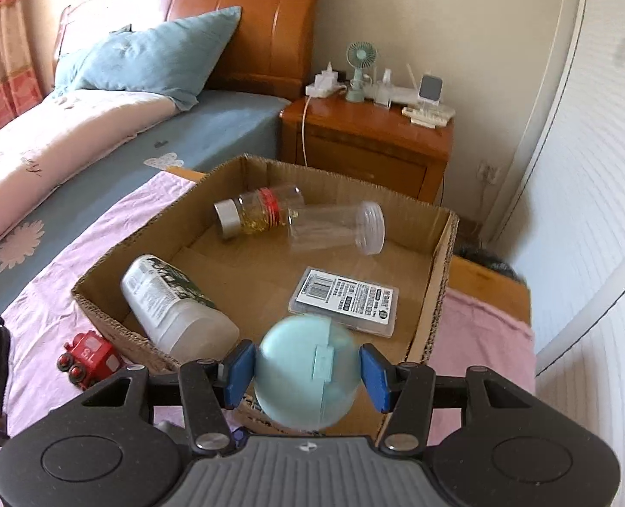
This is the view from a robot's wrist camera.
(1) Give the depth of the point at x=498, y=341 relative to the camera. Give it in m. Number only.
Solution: 0.272
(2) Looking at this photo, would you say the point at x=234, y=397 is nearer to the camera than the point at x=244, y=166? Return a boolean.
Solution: True
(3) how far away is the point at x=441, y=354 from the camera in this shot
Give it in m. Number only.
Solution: 0.263
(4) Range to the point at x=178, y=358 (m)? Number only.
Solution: 0.180
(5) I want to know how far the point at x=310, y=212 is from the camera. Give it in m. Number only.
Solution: 0.294
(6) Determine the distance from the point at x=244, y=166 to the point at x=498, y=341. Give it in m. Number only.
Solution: 0.338
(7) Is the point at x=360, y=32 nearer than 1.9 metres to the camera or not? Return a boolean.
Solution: True
